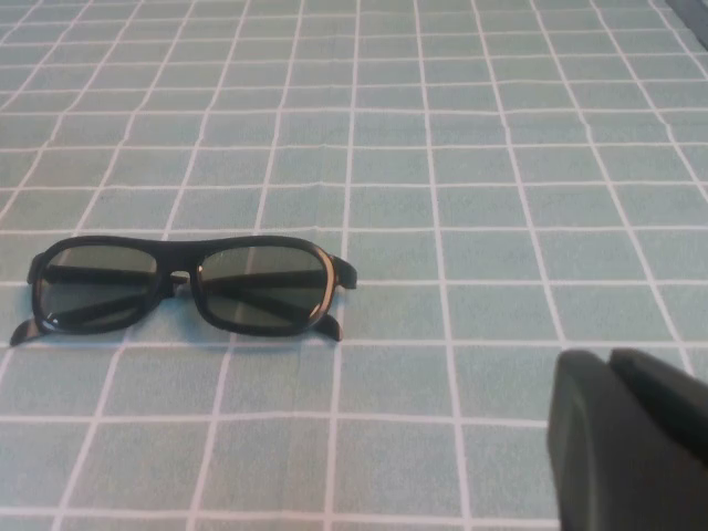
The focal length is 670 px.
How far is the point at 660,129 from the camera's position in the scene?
1.417ft

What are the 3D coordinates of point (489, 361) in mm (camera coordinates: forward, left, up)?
(294, -60, -36)

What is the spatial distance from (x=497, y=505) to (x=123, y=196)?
27.7 cm

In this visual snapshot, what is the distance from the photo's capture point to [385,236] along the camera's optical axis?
0.36 meters

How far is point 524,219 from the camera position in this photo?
1.203 ft

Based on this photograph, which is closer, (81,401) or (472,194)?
(81,401)

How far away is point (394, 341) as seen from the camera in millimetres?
304

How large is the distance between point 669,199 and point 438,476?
22.4 centimetres

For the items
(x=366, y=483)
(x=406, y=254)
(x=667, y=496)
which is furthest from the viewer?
(x=406, y=254)

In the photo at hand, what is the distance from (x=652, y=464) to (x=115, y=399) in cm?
24.8

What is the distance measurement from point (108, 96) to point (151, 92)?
0.098 ft

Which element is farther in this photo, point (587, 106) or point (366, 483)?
point (587, 106)

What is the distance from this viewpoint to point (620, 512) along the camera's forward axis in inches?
2.74

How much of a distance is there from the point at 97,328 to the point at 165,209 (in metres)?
0.10

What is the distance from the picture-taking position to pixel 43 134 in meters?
0.46

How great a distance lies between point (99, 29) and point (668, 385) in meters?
0.60

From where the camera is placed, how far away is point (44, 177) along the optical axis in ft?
1.37

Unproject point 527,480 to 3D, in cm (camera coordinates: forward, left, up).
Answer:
(25.1, -6.5, -7.5)

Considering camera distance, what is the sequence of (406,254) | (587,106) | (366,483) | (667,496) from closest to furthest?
(667,496) → (366,483) → (406,254) → (587,106)

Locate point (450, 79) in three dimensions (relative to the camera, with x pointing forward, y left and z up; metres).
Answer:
(0.494, -0.072, 0.147)

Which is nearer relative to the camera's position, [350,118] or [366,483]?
[366,483]

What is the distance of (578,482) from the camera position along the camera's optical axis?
0.345 feet

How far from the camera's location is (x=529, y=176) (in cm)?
39.8
